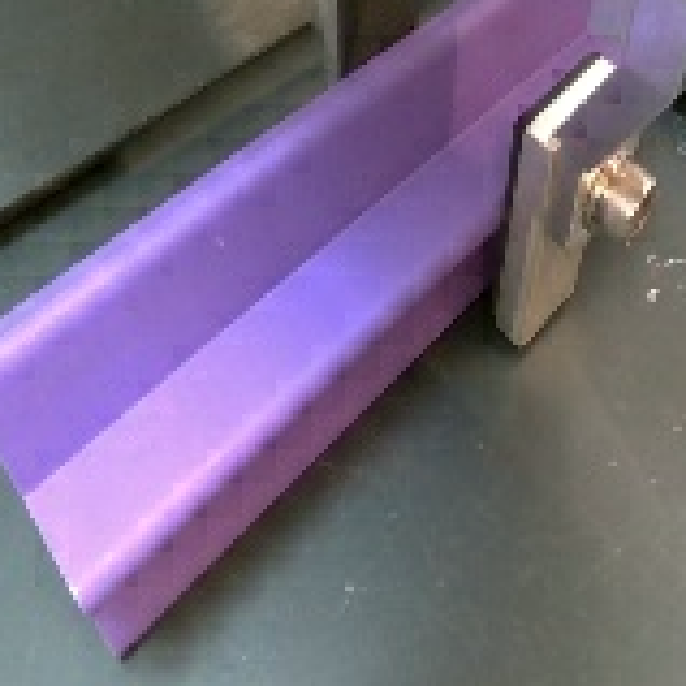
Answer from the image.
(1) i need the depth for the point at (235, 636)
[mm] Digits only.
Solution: 110
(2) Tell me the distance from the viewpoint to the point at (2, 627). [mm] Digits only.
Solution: 113
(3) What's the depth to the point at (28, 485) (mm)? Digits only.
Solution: 111
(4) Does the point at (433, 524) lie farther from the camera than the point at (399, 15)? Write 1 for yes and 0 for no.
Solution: 0
